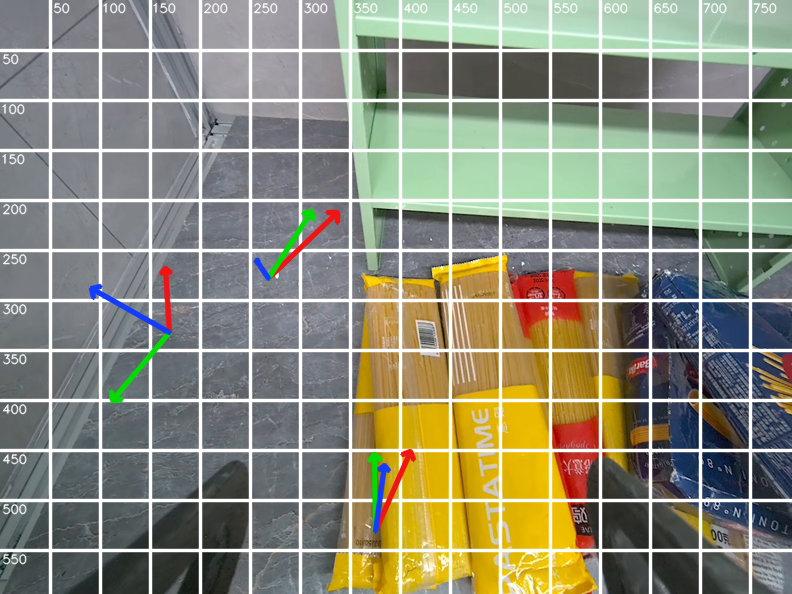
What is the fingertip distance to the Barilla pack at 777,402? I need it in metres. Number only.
0.301
